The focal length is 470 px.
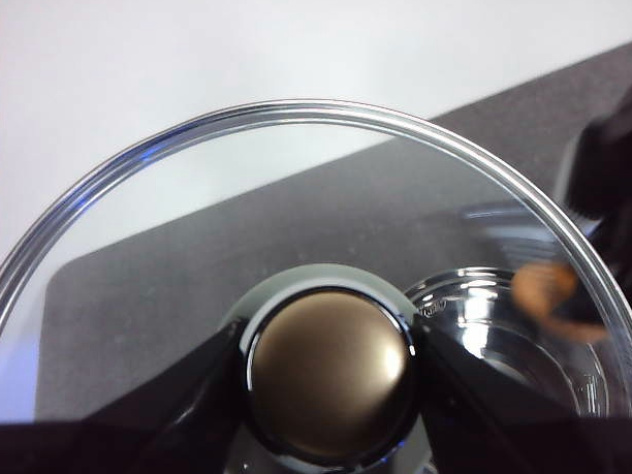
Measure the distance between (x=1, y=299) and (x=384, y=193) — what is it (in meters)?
0.696

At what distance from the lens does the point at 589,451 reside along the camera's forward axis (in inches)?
2.17

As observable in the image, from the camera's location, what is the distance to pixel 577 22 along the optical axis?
2.756 feet

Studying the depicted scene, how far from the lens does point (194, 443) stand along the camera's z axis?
0.092m

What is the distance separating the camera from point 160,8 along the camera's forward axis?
639 millimetres

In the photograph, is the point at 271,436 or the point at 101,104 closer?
the point at 271,436

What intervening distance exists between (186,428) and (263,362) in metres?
0.021

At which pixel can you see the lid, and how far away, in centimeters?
(177, 174), 82.7 centimeters

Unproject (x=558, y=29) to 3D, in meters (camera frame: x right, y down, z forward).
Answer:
(0.437, -0.375, 0.838)

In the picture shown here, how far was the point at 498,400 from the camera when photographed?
84 mm

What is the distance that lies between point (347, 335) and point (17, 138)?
2.492ft

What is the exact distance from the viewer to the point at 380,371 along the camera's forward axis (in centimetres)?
10.3

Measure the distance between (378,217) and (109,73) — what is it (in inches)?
17.84

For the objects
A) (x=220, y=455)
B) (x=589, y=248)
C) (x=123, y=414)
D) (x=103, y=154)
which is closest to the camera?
(x=123, y=414)

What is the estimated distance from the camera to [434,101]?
0.869 metres

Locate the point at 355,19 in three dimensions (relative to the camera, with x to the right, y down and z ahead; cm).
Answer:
(6.1, -33.3, 71.7)

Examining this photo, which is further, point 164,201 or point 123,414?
point 164,201

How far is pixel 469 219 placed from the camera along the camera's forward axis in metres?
0.724
